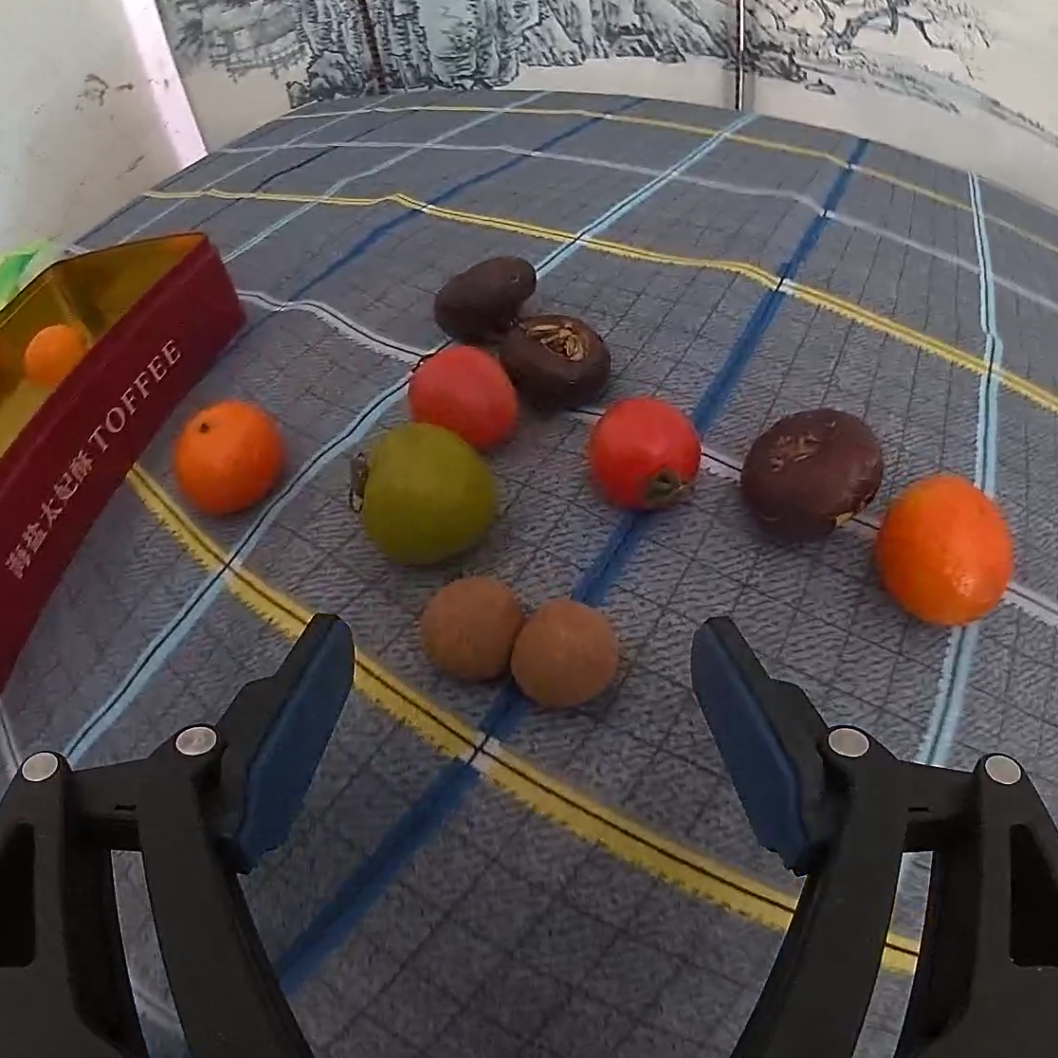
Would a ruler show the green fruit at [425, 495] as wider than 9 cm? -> no
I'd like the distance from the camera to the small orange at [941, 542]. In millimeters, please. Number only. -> 113
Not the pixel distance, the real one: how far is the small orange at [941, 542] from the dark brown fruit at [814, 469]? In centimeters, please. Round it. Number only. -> 4
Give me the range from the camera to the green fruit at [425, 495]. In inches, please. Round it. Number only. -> 6
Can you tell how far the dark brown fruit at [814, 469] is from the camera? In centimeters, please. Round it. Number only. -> 14
